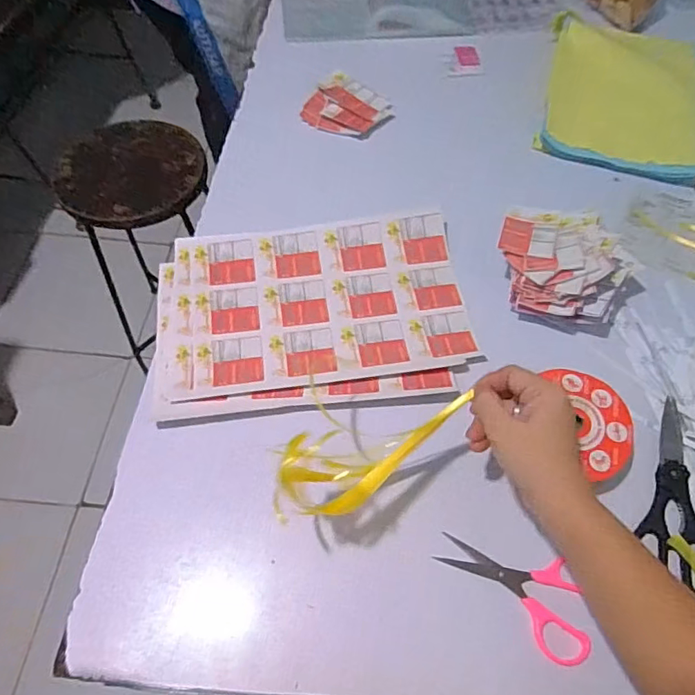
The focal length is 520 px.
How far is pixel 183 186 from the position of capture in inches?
41.87

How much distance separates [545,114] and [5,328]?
1.48 meters

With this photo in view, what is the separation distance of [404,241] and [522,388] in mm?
285

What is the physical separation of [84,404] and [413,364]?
130.3 cm

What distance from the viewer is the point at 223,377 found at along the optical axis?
1.762 feet

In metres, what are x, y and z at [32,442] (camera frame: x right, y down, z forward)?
(-0.836, 0.260, 1.446)

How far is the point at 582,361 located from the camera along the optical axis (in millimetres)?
551

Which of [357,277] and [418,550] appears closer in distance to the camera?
[418,550]

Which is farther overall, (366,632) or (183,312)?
(183,312)

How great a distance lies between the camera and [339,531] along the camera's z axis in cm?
45.1

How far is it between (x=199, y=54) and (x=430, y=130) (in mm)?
538

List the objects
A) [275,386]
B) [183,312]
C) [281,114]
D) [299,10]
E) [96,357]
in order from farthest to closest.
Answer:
[96,357]
[299,10]
[281,114]
[183,312]
[275,386]

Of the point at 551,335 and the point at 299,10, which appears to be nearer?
the point at 551,335

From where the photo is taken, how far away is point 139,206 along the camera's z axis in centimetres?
104.1

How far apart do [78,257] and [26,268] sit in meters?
0.17

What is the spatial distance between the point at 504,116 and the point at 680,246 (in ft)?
0.98

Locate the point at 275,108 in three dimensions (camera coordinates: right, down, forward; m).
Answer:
(-0.094, -0.318, 0.746)

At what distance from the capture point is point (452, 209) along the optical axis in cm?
65.7

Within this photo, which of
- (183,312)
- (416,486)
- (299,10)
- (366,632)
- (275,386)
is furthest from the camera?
(299,10)

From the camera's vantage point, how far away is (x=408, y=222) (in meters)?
0.63

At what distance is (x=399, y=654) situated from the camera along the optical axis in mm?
398

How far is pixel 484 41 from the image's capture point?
85.6 centimetres

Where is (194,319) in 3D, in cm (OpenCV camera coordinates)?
(-16.1, -2.7, 57.8)
